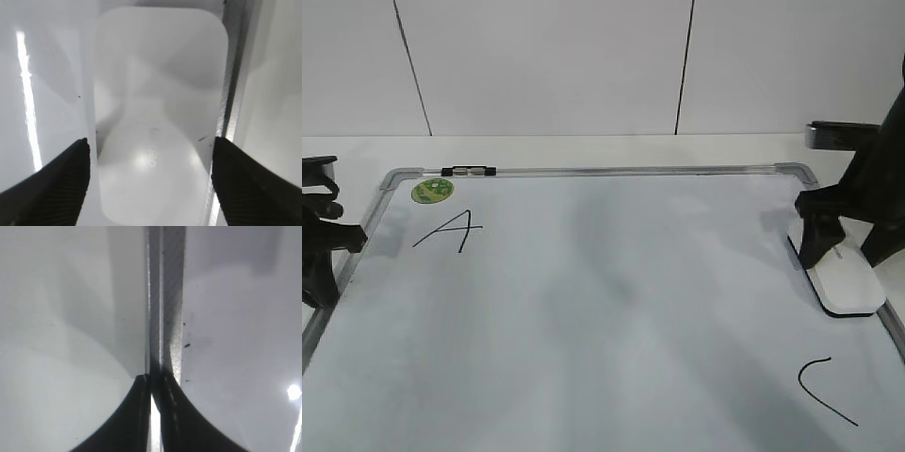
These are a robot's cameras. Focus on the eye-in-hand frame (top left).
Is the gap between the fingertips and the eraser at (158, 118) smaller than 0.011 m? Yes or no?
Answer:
No.
